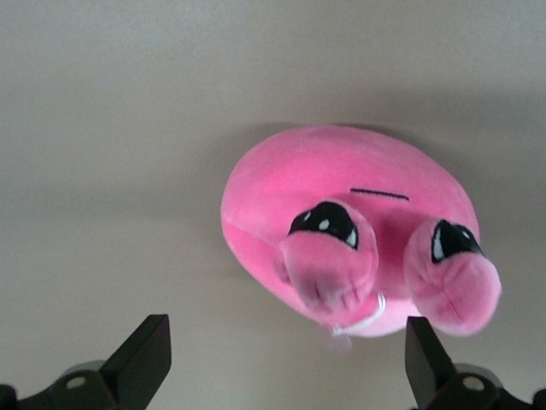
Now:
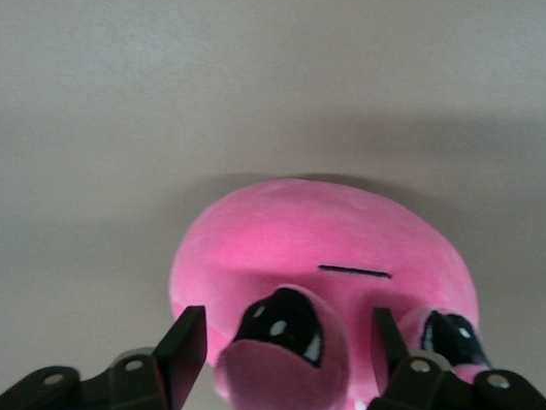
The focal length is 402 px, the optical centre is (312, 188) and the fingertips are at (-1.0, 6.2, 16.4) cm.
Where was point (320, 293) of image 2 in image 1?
[353, 207]
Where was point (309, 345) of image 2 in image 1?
[349, 236]
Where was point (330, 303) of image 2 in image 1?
[361, 213]
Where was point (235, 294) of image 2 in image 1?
[282, 211]
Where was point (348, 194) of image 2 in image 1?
[373, 137]
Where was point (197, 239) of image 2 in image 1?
[247, 171]
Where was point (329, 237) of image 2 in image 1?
[359, 167]
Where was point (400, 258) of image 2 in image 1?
[416, 186]
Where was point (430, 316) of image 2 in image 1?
[440, 223]
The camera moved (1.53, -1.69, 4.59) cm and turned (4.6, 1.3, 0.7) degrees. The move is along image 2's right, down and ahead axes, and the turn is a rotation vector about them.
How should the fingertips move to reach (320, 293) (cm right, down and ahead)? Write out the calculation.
Match in image 1: (353, 207)
Lens distortion: small
Corrected for the turn = (353, 207) rotated by (-4.6, -1.3, -0.7) degrees = (344, 239)
Parallax in y = 239 - 293 = -54 px
Pixels from centre = 239 - 188 = 51 px
Depth = (focal length * move down - pixels from centre * move ahead) / parallax = (402 * (-1.69) - 51 * 4.59) / (-54) = (-679.38 - 234.09) / (-54) = -913.47 / (-54) = 16.9 cm
Right of the camera = (x - centre x) * depth / focal length = (320 - 312) * 16.9 / 402 = 0.3 cm
Down from the camera = (y - centre y) * depth / focal length = (293 - 188) * 16.9 / 402 = 4.4 cm
Offset = (right, down, depth) - fingertips = (0.3, 4.4, 16.9) - (-1.0, 6.2, 16.4) = (1.3, -1.8, 0.5) cm
Would closing now pinch that exact spot? maybe
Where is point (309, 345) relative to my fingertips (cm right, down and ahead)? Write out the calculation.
Match in image 1: (349, 236)
Lens distortion: small
Corrected for the turn = (349, 236) rotated by (-4.6, -1.3, -0.7) degrees = (341, 269)
Parallax in y = 269 - 345 = -76 px
Pixels from centre = 269 - 188 = 81 px
Depth = (focal length * move down - pixels from centre * move ahead) / parallax = (402 * (-1.69) - 81 * 4.59) / (-76) = (-679.38 - 371.79) / (-76) = -1051.17 / (-76) = 13.8 cm
Right of the camera = (x - centre x) * depth / focal length = (309 - 312) * 13.8 / 402 = -0.1 cm
Down from the camera = (y - centre y) * depth / focal length = (345 - 188) * 13.8 / 402 = 5.4 cm
Offset = (right, down, depth) - fingertips = (-0.1, 5.4, 13.8) - (-1.0, 6.2, 16.4) = (0.9, -0.8, -2.6) cm
Would closing now pinch that exact spot? maybe
